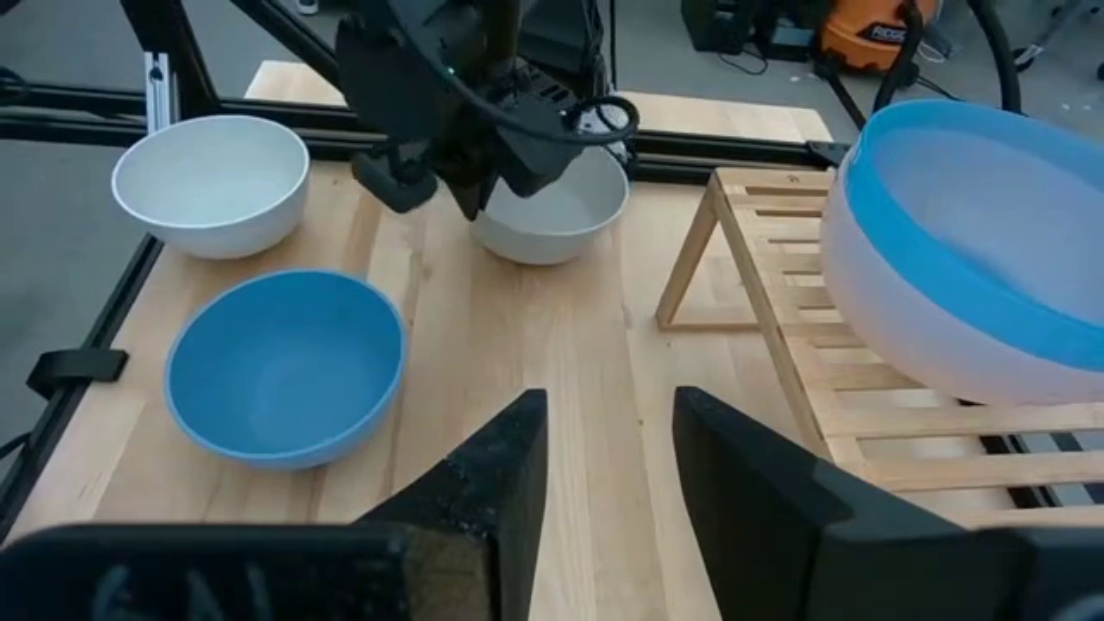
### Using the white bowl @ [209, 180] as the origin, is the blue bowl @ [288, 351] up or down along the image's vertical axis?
Down.

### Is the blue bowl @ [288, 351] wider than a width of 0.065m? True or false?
True.

